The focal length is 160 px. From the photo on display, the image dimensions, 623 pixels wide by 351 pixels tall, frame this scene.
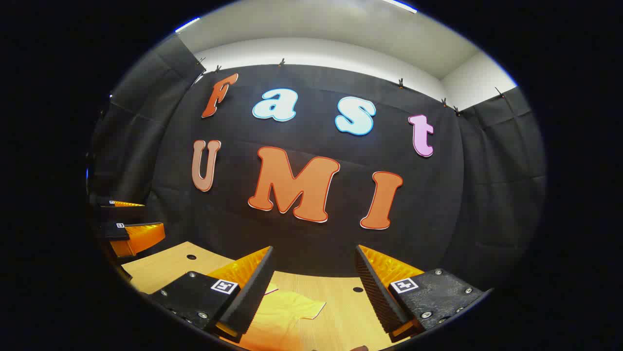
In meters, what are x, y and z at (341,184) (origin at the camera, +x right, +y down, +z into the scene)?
(0.119, 0.021, 0.619)

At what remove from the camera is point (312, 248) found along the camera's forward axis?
24.60 inches

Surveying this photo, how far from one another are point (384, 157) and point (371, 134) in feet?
0.436

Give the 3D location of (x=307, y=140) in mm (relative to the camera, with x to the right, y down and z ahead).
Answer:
(-18, -185, 624)

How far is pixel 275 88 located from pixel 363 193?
70.6 cm

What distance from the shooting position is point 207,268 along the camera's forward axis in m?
0.460

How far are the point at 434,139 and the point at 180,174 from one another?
1.400 m

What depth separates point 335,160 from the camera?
2.045ft

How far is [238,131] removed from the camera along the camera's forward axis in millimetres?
614

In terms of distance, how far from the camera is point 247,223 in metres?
0.612

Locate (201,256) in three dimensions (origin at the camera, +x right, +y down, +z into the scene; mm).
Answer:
(-540, 425, 532)

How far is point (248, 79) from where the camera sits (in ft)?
2.074

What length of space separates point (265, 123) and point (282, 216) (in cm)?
45.3

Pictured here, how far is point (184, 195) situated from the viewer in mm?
604

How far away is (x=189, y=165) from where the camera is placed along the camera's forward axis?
0.614 m

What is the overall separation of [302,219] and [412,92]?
1.053m

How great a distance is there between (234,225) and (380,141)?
2.569ft

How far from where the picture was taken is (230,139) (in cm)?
61.1
